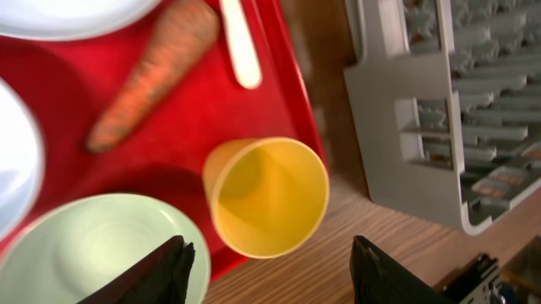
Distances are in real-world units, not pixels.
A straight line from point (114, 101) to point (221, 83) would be 0.080 m long.
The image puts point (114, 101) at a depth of 0.181 m.
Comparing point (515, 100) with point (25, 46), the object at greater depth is point (515, 100).
